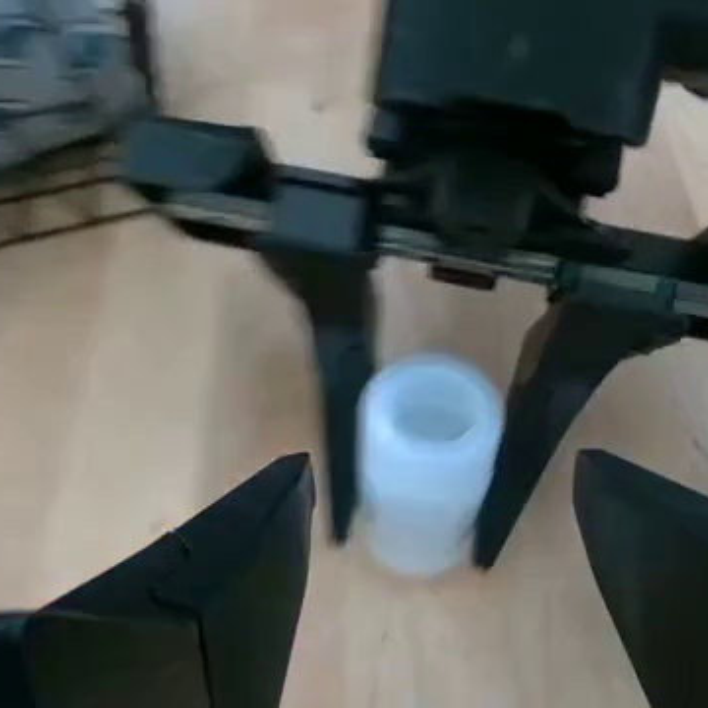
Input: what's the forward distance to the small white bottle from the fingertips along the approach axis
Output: 2.3 cm
